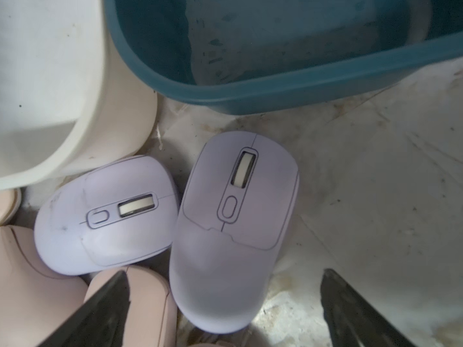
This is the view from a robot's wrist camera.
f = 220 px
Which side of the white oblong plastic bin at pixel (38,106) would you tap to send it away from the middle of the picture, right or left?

right

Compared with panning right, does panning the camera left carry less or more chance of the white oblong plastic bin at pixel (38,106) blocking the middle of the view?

more

